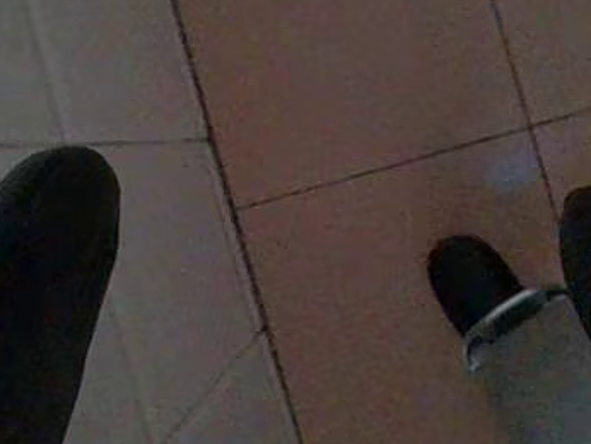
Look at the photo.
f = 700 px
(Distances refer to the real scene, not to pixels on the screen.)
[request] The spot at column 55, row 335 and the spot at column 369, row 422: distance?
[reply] They're about 65.6 centimeters apart.
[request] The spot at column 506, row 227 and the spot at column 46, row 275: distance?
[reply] They're about 61.5 centimeters apart.
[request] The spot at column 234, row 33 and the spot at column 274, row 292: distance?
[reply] They're about 26.0 centimeters apart.
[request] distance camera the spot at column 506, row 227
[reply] Its depth is about 65.1 centimeters.
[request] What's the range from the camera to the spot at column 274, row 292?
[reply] 70.7 centimeters.
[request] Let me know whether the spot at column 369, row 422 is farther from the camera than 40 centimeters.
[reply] yes
